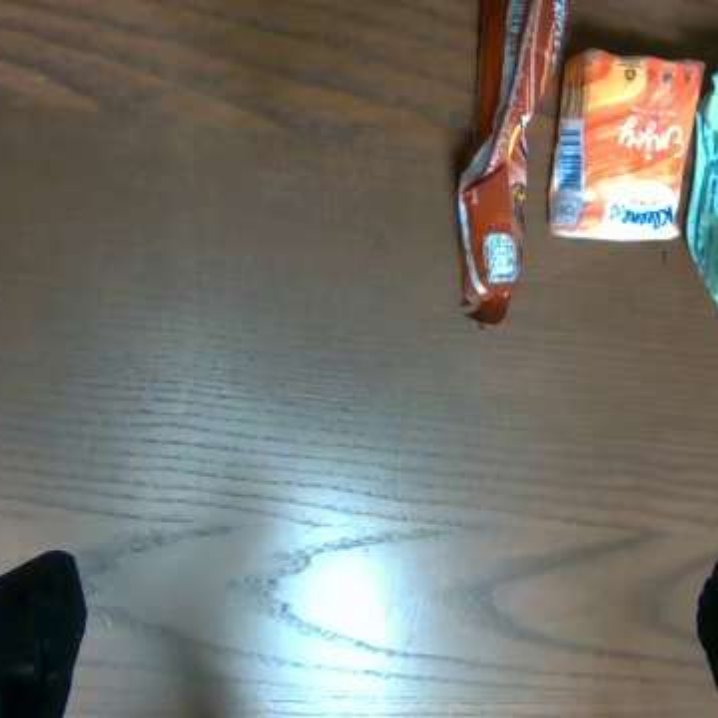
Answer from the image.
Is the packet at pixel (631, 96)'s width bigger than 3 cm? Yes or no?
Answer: Yes
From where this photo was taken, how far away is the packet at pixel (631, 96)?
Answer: Around 25.6 cm.
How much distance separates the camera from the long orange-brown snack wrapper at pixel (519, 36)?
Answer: The long orange-brown snack wrapper at pixel (519, 36) sits about 24.6 cm away.
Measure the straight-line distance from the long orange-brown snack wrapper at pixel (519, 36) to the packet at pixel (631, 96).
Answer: That's roughly 5.1 cm.
